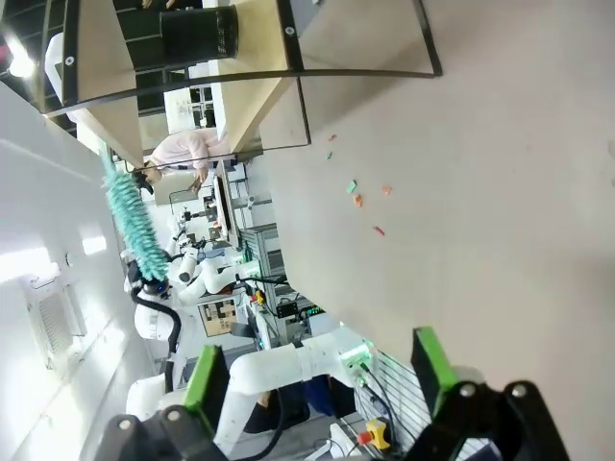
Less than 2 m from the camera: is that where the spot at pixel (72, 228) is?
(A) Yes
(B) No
B

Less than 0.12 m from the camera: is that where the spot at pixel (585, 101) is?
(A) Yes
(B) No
B

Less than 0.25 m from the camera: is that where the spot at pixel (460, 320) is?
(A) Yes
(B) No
B

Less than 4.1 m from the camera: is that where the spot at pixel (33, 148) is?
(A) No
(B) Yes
B

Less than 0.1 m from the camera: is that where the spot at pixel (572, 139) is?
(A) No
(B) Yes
A

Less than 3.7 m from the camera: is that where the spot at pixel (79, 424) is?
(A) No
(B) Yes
B

